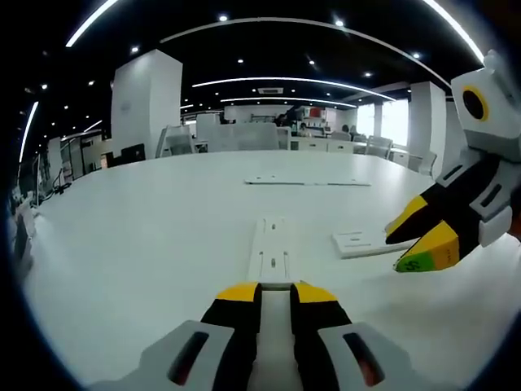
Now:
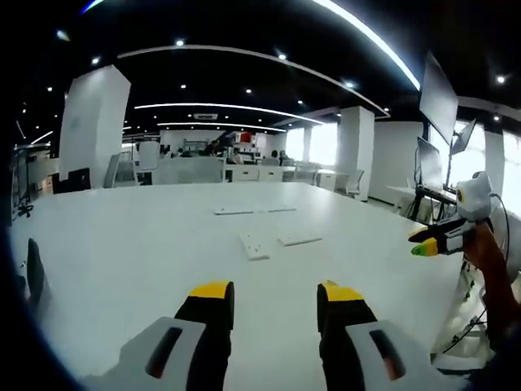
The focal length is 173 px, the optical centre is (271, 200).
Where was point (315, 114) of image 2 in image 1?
[384, 89]
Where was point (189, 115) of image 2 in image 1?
[253, 90]
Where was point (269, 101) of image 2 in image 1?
[333, 73]
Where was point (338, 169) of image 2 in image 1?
[411, 149]
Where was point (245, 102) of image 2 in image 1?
[309, 74]
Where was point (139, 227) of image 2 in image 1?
[141, 199]
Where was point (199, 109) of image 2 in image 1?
[261, 83]
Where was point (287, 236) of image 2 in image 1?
[349, 234]
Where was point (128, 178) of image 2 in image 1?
[187, 151]
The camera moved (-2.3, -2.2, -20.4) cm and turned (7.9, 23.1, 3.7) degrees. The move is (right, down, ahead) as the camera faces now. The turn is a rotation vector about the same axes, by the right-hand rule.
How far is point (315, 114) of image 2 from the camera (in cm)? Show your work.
Same point in image 1: (384, 89)
Lens distortion: too large to triangulate
Depth by eye ≈ 537.6 cm
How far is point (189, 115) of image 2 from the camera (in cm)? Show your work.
Same point in image 1: (253, 90)
Lens distortion: too large to triangulate
Depth by eye ≈ 506.8 cm
